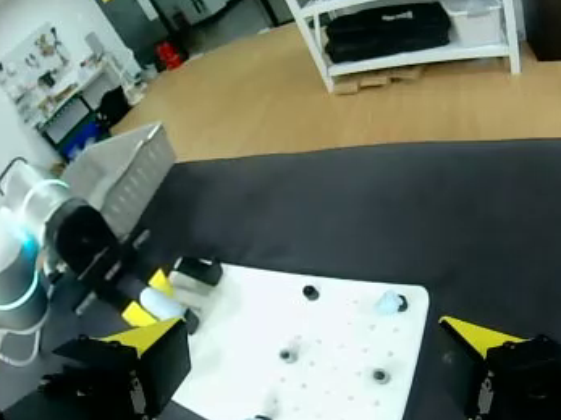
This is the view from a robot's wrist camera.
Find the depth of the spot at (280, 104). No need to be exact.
Around 2.1 m.

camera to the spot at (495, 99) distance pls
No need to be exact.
I'd say 1.3 m.

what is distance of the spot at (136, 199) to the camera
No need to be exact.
Around 0.5 m.

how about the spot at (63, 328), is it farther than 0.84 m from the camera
no

